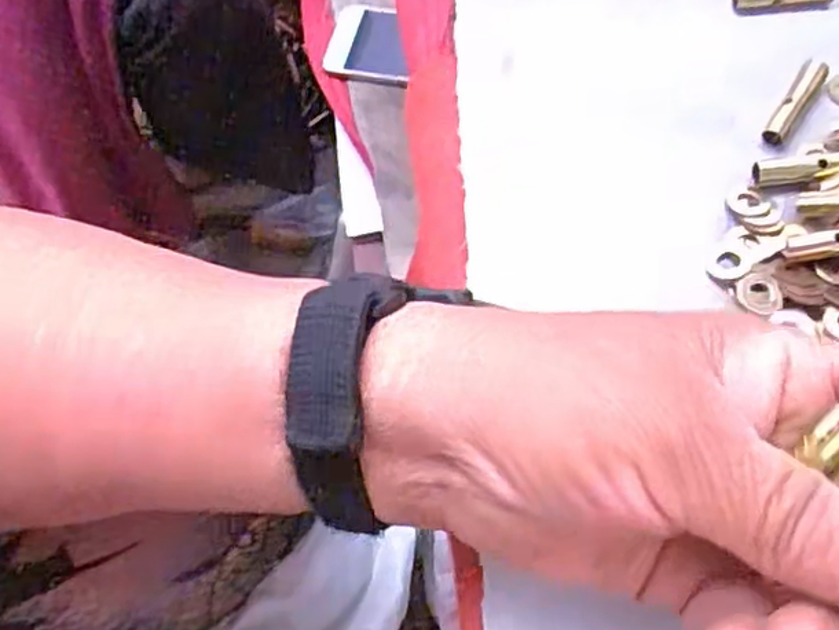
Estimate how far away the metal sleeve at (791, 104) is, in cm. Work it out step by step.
Endpoints: (821, 62), (769, 147)
Actual size ≈ 4.0 cm
Apparent size = √((821 − 769)² + (147 − 62)²) = 100 px
Focal length ≈ 830 px
Distance = focal length × actual size ÷ apparent size = 830 × 4.0 ÷ 100 = 33.2 cm
